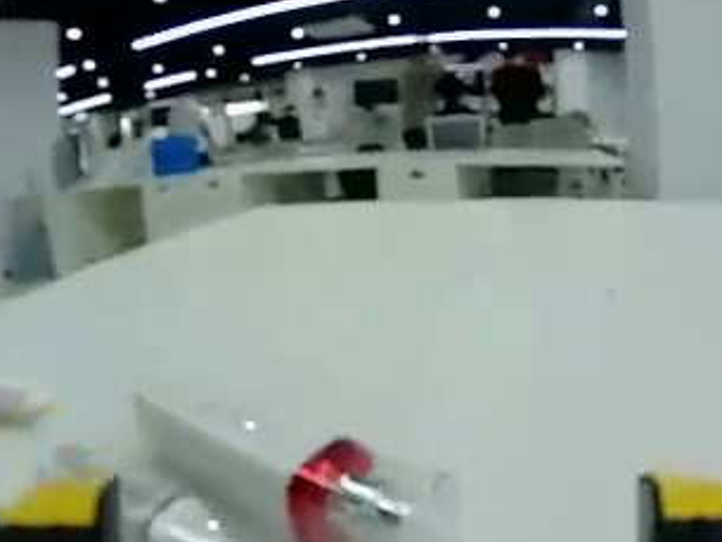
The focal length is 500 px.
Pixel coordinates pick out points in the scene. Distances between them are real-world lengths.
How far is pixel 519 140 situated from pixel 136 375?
3234 millimetres

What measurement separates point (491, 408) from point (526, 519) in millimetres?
90

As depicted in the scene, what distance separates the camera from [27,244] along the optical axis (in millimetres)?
3468

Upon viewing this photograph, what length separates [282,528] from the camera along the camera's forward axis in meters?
0.169

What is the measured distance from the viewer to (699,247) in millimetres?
532

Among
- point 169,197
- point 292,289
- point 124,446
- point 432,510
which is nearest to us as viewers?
point 432,510

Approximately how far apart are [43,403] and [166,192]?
2.719m

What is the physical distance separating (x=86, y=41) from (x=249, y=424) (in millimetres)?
6109

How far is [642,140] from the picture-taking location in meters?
2.326

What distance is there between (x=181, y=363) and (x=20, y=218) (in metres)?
4.136

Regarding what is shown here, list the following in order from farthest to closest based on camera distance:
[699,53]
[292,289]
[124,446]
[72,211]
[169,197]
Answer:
[72,211]
[169,197]
[699,53]
[292,289]
[124,446]

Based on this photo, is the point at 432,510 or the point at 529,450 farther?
the point at 529,450

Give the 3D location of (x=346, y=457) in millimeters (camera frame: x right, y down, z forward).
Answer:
(-6, 68, 171)

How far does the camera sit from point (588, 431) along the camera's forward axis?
0.741ft

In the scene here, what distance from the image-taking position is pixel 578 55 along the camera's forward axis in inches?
163.33

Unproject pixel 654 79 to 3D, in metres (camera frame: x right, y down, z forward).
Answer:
(1.464, -0.964, 2.032)

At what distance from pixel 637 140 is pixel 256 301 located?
2.656 meters

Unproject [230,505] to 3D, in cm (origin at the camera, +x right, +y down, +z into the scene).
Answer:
(-5.6, 10.0, 18.9)

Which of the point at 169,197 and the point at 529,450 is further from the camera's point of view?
the point at 169,197

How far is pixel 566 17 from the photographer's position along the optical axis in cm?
411.2

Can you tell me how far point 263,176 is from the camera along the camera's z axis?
2.792 meters

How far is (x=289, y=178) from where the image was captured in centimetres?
301.9

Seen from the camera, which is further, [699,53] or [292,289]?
[699,53]
